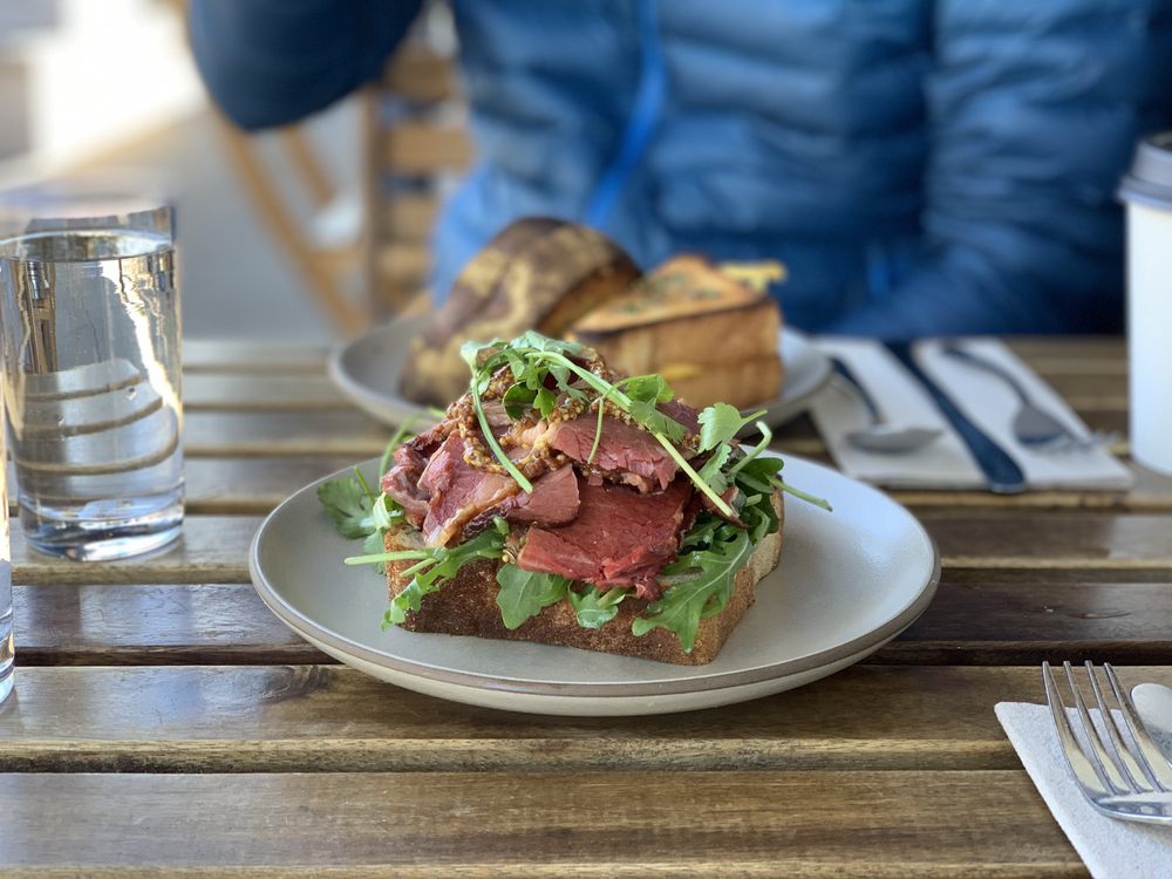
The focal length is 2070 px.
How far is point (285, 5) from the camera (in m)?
1.221
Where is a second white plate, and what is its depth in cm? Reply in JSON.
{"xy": [393, 345], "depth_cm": 97.1}
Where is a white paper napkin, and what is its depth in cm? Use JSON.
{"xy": [949, 447], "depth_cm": 85.9}
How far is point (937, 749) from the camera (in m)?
0.608
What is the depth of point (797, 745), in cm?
60.6
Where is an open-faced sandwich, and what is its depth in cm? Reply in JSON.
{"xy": [572, 509], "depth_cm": 62.3}
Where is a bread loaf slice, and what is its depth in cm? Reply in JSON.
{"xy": [560, 617], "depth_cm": 63.2}
